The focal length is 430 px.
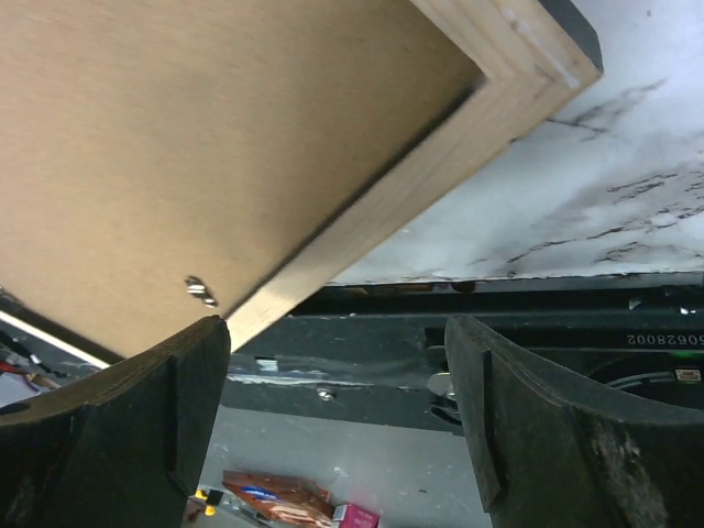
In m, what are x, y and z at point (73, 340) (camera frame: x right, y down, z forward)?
(-0.195, 0.051, 0.295)

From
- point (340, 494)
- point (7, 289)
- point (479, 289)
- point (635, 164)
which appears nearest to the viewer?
point (635, 164)

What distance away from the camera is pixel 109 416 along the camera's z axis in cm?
7.5

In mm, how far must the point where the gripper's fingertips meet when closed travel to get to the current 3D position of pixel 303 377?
137

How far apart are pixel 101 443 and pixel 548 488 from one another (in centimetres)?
7.6

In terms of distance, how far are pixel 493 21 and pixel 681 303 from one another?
4.86 inches

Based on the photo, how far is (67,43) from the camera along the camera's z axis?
0.115 metres

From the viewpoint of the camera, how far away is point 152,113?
12.7 cm

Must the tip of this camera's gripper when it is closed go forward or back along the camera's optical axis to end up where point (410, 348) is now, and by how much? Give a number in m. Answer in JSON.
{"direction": "forward", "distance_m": 0.062}

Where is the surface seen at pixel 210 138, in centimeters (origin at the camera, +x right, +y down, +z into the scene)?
(-4.3, -3.8, 12.7)

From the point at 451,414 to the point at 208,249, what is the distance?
0.159 metres

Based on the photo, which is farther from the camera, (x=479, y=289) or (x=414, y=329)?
(x=414, y=329)

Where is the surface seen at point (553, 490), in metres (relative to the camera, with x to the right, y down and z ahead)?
(0.033, 0.037, 0.070)

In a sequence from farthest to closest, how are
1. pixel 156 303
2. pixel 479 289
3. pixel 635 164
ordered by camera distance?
pixel 156 303, pixel 479 289, pixel 635 164

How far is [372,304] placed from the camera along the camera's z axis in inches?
7.92

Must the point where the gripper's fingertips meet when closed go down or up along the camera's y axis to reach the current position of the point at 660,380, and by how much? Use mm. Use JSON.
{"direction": "down", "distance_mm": 21}

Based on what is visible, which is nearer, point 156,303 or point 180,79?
point 180,79

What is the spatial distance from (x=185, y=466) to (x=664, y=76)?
0.144 meters

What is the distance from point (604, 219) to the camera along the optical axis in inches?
4.97

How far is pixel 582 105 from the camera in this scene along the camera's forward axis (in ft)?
0.339

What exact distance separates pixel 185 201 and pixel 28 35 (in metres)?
0.061

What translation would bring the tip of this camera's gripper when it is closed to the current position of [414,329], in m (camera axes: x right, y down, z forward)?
(0.033, 0.009, 0.049)

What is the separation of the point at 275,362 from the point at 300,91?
0.197 meters

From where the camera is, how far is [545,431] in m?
0.073

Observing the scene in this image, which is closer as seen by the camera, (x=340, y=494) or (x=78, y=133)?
(x=78, y=133)

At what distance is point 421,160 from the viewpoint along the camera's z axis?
0.339 ft

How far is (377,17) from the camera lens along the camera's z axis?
0.089m
